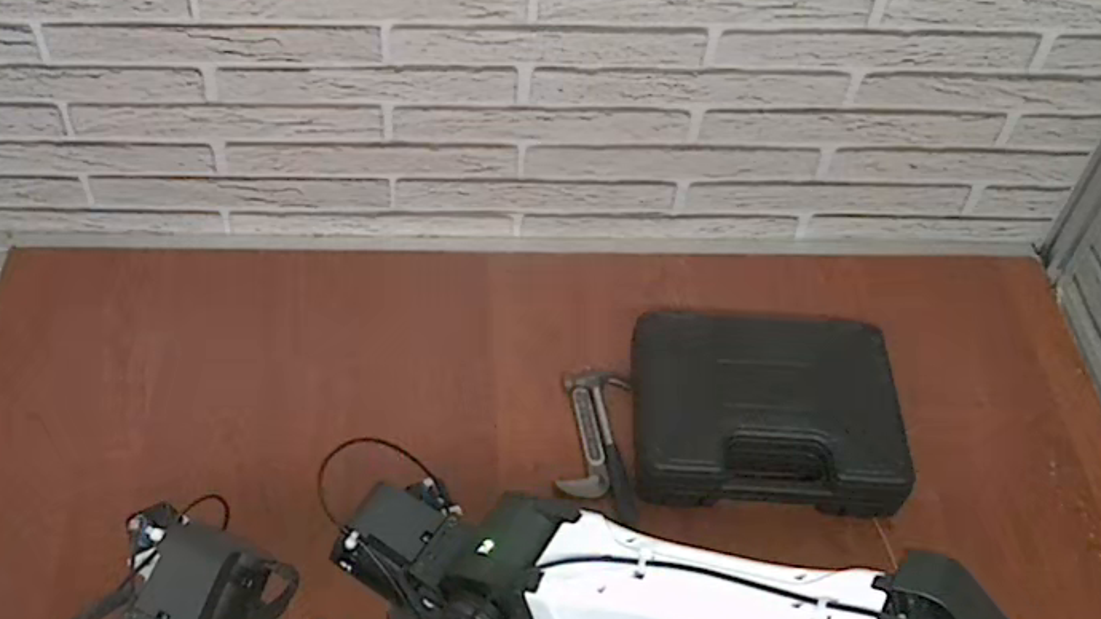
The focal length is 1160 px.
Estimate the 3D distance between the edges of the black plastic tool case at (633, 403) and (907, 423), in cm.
24.1
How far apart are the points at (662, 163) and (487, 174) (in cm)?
18.2
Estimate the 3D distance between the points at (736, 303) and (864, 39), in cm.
28.1
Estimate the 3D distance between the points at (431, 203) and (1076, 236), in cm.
68.3
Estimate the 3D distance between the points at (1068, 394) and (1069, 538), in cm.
17.4
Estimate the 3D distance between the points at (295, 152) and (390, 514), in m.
0.58
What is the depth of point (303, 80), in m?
1.10
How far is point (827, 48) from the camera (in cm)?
108.3
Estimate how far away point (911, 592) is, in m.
0.52
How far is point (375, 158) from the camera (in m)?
1.17
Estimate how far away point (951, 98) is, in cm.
112.4
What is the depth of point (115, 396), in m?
1.11
